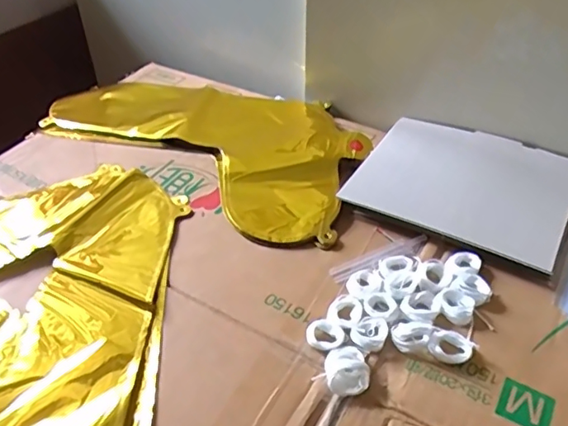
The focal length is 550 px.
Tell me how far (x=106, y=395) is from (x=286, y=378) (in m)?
0.129

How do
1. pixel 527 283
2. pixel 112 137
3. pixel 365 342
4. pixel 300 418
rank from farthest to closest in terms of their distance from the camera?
pixel 112 137
pixel 527 283
pixel 365 342
pixel 300 418

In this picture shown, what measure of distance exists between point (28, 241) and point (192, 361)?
0.684 ft

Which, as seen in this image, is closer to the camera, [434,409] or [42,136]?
[434,409]

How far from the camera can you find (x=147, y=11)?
137.9 centimetres

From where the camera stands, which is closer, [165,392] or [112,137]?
[165,392]

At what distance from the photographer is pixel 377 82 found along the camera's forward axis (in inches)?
27.46

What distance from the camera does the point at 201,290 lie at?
1.524 ft

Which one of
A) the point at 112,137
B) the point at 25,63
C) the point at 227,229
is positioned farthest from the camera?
the point at 25,63

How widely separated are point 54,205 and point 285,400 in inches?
12.53

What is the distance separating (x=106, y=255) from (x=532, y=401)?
36.2cm

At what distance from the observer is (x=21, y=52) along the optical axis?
987mm

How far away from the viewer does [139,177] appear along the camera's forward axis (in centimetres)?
57.1

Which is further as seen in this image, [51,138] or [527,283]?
[51,138]

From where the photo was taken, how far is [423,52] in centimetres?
69.1

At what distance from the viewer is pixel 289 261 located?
49.6 cm

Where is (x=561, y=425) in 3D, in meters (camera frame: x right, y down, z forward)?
(0.185, 0.142, 0.376)

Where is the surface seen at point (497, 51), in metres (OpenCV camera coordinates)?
(0.265, -0.201, 0.698)

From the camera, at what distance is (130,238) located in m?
0.507

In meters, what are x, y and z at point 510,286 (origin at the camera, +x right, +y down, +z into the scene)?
(0.190, 0.061, 0.472)

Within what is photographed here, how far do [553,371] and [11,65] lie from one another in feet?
3.206

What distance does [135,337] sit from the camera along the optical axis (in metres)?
0.421

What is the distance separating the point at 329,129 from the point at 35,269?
0.352 meters
